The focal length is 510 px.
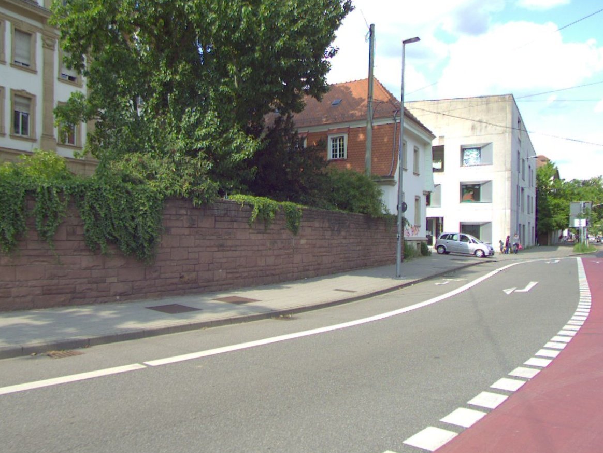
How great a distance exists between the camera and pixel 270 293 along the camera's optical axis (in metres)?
13.3

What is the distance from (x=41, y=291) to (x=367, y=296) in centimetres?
852

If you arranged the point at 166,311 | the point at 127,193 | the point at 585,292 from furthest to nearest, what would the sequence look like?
the point at 585,292 → the point at 127,193 → the point at 166,311

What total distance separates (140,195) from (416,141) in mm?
26268

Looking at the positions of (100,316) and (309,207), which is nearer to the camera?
(100,316)

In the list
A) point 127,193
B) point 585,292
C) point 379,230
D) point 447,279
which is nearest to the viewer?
point 127,193

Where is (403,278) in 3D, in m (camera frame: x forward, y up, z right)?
(19.17, -1.80, 3.57)

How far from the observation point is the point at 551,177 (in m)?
81.0

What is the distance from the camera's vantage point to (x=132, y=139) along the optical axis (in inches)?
624

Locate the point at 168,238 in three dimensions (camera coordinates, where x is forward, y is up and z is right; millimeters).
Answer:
(11956, -274, -3187)

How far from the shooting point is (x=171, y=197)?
39.8 feet

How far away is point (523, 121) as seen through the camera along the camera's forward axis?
56511 millimetres

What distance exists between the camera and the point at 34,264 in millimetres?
9505

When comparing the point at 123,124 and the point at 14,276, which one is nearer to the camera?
the point at 14,276

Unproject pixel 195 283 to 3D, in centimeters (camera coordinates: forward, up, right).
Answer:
(1278, -140, -268)

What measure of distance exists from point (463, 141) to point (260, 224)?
39.4m

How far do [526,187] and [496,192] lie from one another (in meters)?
12.9

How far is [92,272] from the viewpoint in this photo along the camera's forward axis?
1043 cm

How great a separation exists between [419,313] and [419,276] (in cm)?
898

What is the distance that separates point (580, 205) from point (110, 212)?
74.0m

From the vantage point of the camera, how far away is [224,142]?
1720 cm

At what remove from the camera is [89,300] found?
10.3m
